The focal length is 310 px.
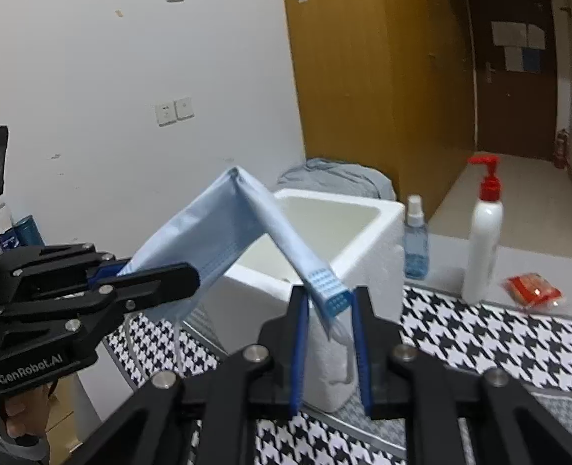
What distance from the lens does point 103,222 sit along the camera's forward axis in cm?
101.1

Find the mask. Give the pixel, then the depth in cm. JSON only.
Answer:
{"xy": [328, 288], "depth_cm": 11.1}

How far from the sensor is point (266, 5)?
1270 millimetres

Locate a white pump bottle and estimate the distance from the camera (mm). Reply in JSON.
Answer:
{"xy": [483, 240], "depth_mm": 304}

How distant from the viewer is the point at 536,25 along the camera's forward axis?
1.875 m

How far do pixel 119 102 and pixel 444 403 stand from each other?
48.20 inches

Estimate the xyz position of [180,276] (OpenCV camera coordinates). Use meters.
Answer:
(-0.053, 0.022, 0.147)

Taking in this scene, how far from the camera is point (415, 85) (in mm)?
1425

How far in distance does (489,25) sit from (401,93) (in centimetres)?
255.3

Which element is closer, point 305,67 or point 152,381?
point 152,381

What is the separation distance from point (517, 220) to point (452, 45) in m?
1.542

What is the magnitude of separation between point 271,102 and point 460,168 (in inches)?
81.35

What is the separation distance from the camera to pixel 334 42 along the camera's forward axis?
51.08 inches

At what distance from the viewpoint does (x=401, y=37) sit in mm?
1210

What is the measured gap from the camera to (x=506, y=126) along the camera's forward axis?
2740mm

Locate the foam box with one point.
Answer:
(353, 226)

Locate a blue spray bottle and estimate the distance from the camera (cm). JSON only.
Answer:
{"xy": [415, 238], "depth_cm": 40.7}

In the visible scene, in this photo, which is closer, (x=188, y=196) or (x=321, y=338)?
(x=321, y=338)

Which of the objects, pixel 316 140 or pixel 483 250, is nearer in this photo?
pixel 483 250

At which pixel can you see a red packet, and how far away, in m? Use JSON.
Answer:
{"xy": [533, 289], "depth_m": 0.307}

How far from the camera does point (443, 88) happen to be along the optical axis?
6.040 ft

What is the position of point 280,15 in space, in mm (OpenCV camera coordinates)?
(-74, -1162, 1352)
